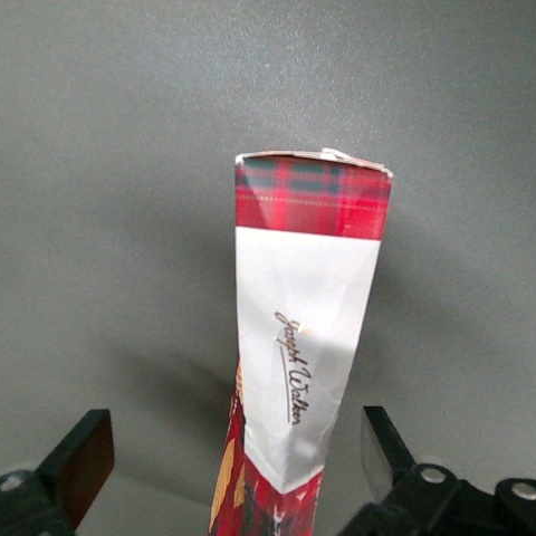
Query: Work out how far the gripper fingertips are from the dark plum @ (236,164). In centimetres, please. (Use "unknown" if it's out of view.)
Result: unknown
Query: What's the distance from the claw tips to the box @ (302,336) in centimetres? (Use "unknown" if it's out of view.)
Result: 5.8 cm
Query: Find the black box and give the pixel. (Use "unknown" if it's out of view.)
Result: unknown
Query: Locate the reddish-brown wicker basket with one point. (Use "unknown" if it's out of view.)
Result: unknown
